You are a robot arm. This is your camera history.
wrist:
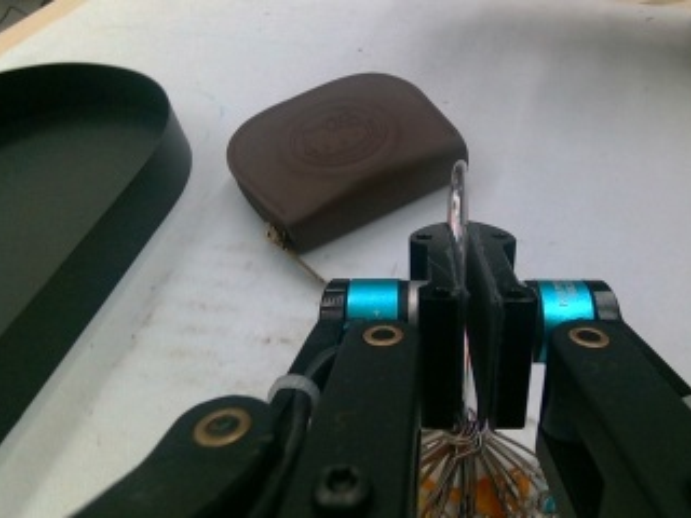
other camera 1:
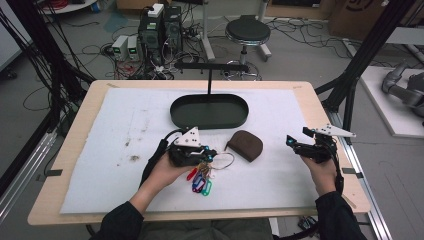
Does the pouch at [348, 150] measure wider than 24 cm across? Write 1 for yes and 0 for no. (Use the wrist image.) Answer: 0
